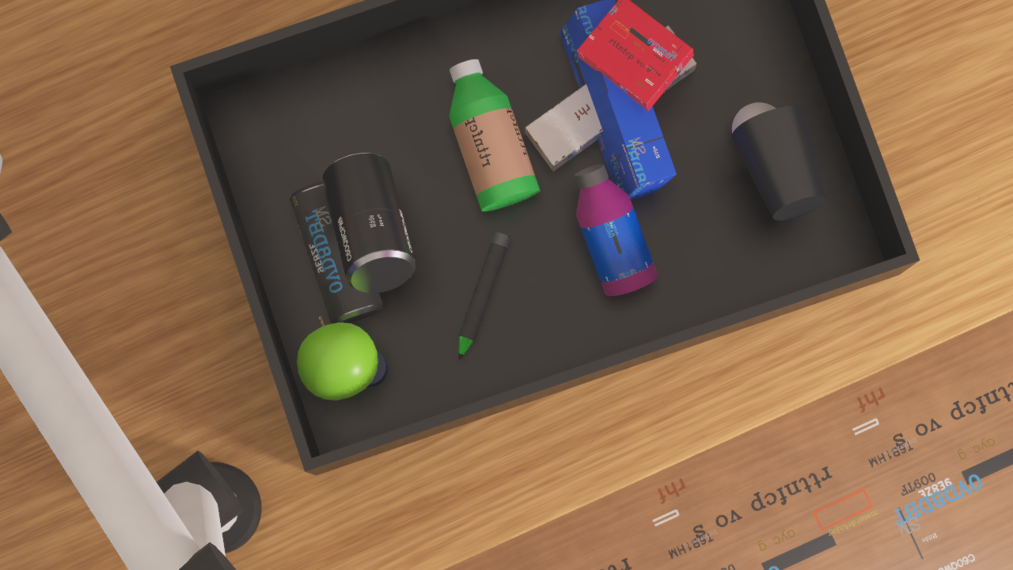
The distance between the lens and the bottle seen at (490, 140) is 2.25 metres.
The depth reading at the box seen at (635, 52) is 2.21 metres.
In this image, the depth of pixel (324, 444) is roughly 2.28 metres.
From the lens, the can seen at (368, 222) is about 2.17 metres away.
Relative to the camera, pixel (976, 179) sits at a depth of 2.30 metres.
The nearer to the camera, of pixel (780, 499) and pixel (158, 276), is pixel (158, 276).
